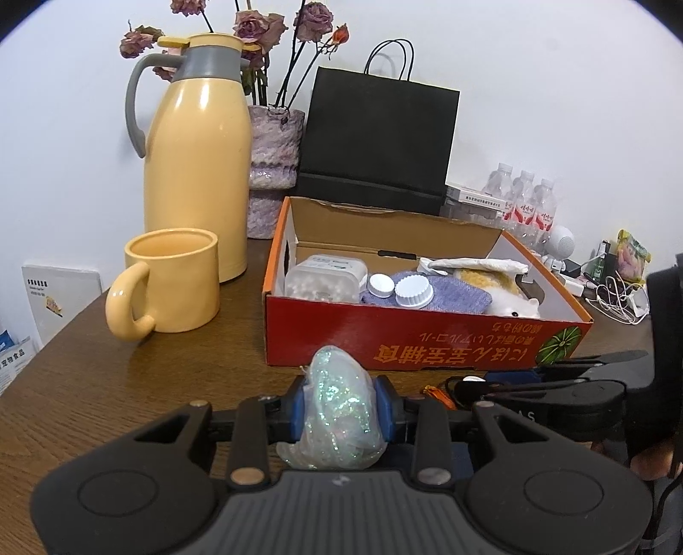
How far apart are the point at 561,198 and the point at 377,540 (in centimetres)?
84.8

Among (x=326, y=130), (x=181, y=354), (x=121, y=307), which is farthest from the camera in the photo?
(x=326, y=130)

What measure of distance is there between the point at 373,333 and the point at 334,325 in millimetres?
30

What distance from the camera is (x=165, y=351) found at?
243 millimetres

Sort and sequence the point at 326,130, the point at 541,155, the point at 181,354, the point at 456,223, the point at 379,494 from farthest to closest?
the point at 541,155
the point at 326,130
the point at 456,223
the point at 181,354
the point at 379,494

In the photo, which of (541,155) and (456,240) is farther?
(541,155)

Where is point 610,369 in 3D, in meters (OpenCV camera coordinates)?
(0.172, 0.039, 0.147)

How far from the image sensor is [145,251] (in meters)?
0.277

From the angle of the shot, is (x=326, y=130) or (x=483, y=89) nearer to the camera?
(x=326, y=130)

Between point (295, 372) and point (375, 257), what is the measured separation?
23.7 centimetres

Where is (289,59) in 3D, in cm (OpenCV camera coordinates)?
(-10.5, -48.9, 47.7)

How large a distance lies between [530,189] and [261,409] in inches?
28.24

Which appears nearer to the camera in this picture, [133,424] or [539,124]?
[133,424]

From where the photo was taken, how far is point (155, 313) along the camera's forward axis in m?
0.252

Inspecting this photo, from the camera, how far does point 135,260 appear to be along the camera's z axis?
0.744ft

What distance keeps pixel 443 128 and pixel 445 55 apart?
0.226 metres

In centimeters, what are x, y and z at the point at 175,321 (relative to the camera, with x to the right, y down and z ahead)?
(-15.3, 1.2, 26.2)

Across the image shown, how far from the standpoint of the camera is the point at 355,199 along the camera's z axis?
525 millimetres

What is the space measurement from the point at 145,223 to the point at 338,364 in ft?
1.062

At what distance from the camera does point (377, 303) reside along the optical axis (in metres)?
0.335

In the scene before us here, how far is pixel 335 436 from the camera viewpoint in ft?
0.389

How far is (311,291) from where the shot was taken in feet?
0.876

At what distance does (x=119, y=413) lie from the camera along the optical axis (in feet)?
0.570
